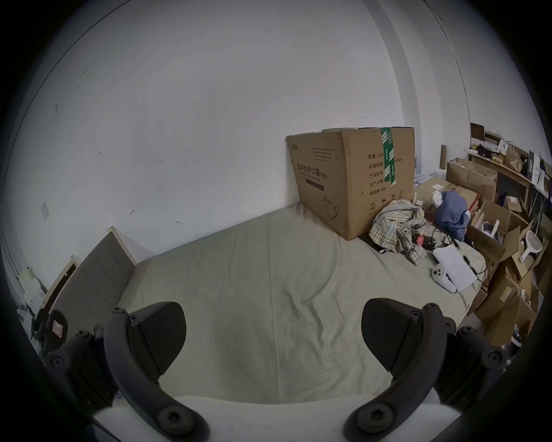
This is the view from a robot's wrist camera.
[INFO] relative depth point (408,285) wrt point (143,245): -23.9 inches
